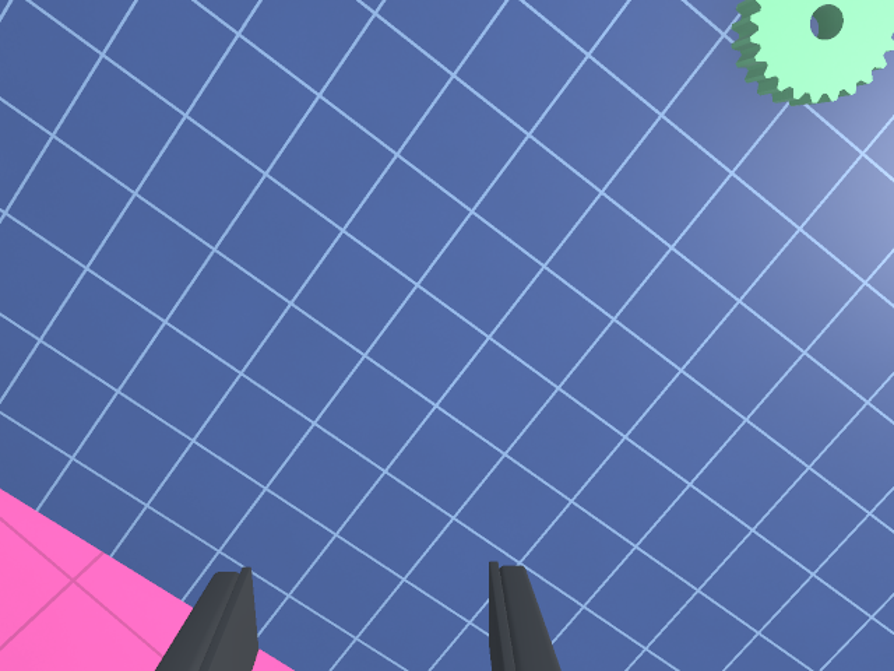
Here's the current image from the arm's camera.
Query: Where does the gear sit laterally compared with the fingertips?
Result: right 10.2 cm
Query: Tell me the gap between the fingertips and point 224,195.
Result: 12.3 cm
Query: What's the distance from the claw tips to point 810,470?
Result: 15.7 cm
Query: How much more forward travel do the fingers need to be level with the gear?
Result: 9.0 cm
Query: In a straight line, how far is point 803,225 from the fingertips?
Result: 15.6 cm
